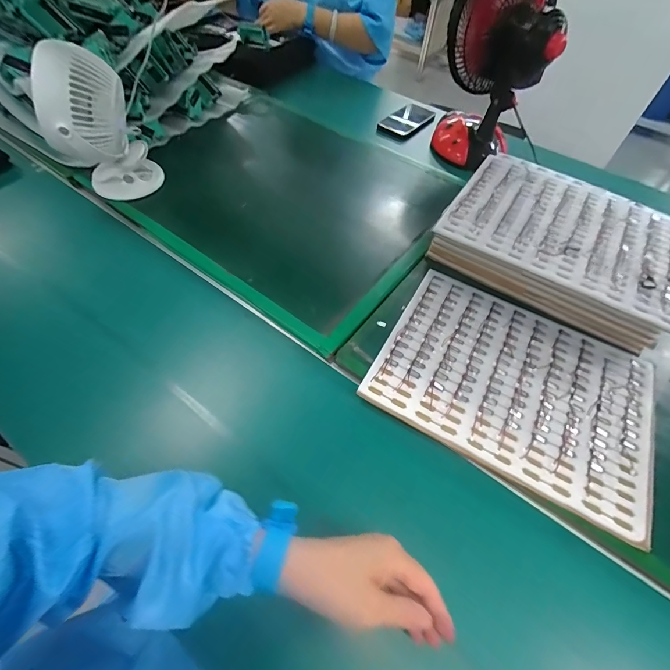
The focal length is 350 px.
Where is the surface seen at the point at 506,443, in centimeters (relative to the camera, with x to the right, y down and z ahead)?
(19.0, 12.0, 39.3)

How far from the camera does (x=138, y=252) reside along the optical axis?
919 millimetres

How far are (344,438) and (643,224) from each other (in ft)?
2.95

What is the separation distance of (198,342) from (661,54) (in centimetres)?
162.0

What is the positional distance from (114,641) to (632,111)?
1.56 metres

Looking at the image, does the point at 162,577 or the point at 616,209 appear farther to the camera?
the point at 616,209

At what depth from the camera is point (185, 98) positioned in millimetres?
642

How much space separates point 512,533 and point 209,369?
1218 millimetres

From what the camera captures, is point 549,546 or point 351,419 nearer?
point 549,546

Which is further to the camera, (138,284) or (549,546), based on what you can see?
(138,284)

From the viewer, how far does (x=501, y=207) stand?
51.1cm

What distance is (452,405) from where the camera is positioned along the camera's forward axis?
416 mm

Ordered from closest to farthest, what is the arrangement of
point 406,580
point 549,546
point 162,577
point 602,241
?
point 162,577
point 406,580
point 602,241
point 549,546

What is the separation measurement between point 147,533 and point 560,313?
21.30 inches

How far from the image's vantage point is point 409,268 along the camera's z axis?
0.55m

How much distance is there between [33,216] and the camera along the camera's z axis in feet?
2.30

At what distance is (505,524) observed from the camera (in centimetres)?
64.3

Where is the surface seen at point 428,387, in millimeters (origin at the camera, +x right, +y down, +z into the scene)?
(112, 63, 426)

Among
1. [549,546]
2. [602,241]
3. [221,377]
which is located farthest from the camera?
[221,377]

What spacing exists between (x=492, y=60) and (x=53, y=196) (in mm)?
849

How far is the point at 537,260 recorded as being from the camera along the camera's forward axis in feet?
1.50

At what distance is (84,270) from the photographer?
2.847 feet

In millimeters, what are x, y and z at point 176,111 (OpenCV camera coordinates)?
(-287, -404, 642)
